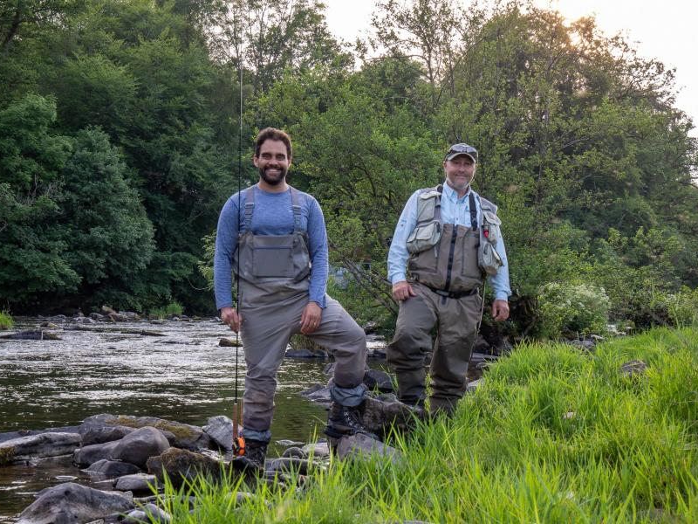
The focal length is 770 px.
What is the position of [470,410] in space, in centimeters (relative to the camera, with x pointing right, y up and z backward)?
(85, -104, -537)

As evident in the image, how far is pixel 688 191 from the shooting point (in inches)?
1666

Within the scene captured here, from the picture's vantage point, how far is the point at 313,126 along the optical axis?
43.3 ft

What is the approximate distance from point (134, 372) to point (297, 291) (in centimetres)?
678

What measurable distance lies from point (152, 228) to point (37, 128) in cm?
724

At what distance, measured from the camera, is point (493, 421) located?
499 centimetres

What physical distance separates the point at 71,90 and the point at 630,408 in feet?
119

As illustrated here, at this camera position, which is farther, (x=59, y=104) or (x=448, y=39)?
(x=59, y=104)

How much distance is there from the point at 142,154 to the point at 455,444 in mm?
37708

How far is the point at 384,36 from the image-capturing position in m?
16.3

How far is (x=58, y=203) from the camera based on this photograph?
31617 millimetres

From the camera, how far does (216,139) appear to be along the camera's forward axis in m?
43.1

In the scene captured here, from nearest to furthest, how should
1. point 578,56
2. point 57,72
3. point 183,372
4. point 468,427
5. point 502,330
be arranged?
point 468,427
point 183,372
point 502,330
point 578,56
point 57,72

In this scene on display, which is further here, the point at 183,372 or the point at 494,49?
the point at 494,49

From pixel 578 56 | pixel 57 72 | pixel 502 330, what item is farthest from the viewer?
pixel 57 72

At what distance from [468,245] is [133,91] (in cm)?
3477

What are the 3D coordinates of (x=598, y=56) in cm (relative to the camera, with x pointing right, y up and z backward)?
(604, 497, -1873)

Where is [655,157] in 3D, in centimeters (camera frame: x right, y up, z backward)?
(1632, 555, -4132)

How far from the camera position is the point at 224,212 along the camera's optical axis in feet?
14.8

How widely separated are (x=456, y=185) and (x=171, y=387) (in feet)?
17.1

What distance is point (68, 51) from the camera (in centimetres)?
3898

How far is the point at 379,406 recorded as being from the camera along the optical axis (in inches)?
188
